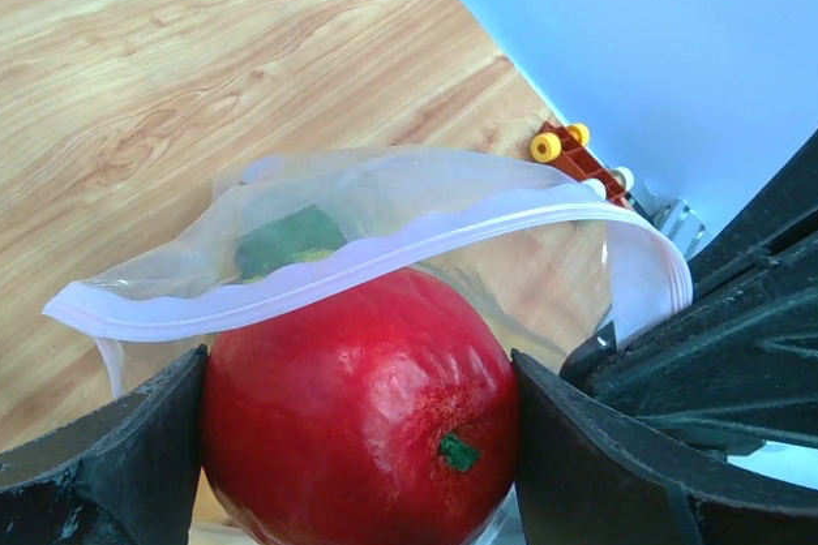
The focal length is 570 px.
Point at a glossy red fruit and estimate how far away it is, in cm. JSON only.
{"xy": [359, 410], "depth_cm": 10.6}
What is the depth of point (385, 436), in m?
0.106
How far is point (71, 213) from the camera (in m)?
0.369
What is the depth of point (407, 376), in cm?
11.0
